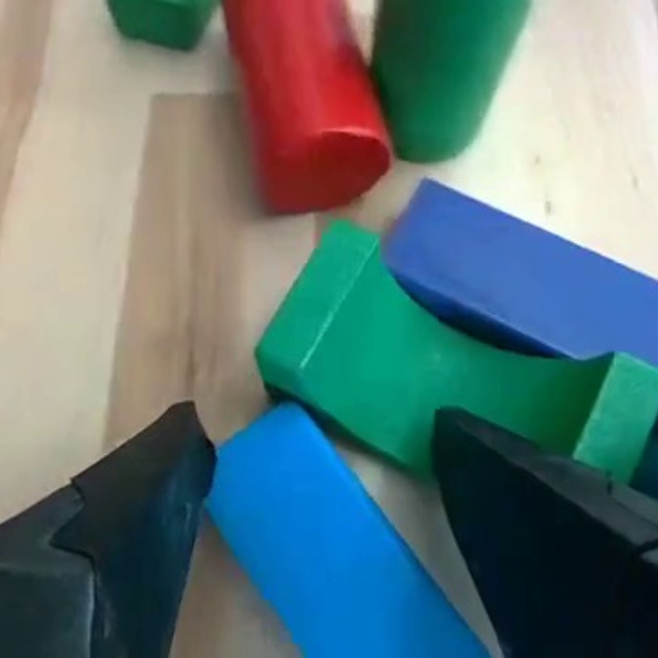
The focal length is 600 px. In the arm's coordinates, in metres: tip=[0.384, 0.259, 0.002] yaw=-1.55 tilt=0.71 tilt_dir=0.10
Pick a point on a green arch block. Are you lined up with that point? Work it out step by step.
Green arch block: at (410, 375)
Where the gripper would land if lowered vertically: (332, 431)
Offset right in the image ≈ 0.014 m
Offset up in the image ≈ 0.010 m
Image right, in the arm's axes = (cos(yaw), sin(yaw)) = (cos(-1.55), sin(-1.55)) = (0.021, -1.000)
Image up, in the arm's axes = (-sin(yaw), cos(yaw)) = (1.000, 0.021)
Move = offset right × image right + offset up × image up = 0.014 × (0.021, -1.000) + 0.010 × (1.000, 0.021) = (0.010, -0.014) m
New position = tip + move = (0.384, 0.259) + (0.010, -0.014) = (0.394, 0.245) m
Distance to move = √(0.010² + (-0.014)²) = 0.017 m
Lined up (within 0.02 m)? 0.017 < 0.02, so yes
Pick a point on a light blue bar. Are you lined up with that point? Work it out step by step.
Light blue bar: at (318, 530)
Where the gripper would land if lowered vertically: (332, 431)
Offset right in the image ≈ -0.002 m
Offset up in the image ≈ -0.018 m
Image right, in the arm's axes = (cos(yaw), sin(yaw)) = (cos(-1.55), sin(-1.55)) = (0.021, -1.000)
Image up, in the arm's axes = (-sin(yaw), cos(yaw)) = (1.000, 0.021)
Move = offset right × image right + offset up × image up = -0.002 × (0.021, -1.000) + (-0.018) × (1.000, 0.021) = (-0.018, 0.002) m
New position = tip + move = (0.384, 0.259) + (-0.018, 0.002) = (0.366, 0.261) m
Distance to move = √((-0.018)² + 0.002²) = 0.018 m
Lined up (within 0.02 m)? 0.018 < 0.02, so yes
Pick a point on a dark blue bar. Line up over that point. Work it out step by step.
Dark blue bar: at (574, 311)
Where the gripper would land if lowered vertically: (332, 431)
Offset right in the image ≈ 0.042 m
Offset up in the image ≈ 0.018 m
Image right, in the arm's axes = (cos(yaw), sin(yaw)) = (cos(-1.55), sin(-1.55)) = (0.021, -1.000)
Image up, in the arm's axes = (-sin(yaw), cos(yaw)) = (1.000, 0.021)
Move = offset right × image right + offset up × image up = 0.042 × (0.021, -1.000) + 0.018 × (1.000, 0.021) = (0.019, -0.042) m
New position = tip + move = (0.384, 0.259) + (0.019, -0.042) = (0.403, 0.217) m
Distance to move = √(0.019² + (-0.042)²) = 0.046 m
Lined up before the move (within 0.02 m)? 0.046 ≥ 0.02, so no
